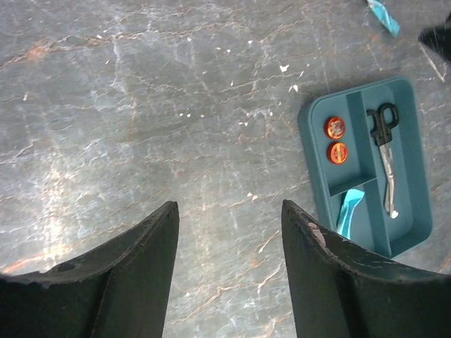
[request] Which way is the tray near (310, 141) from the gripper, left or right?
[reply] Right.
[request] The teal packet near (349, 211) - right of the hand or not? True or false?
[reply] True.
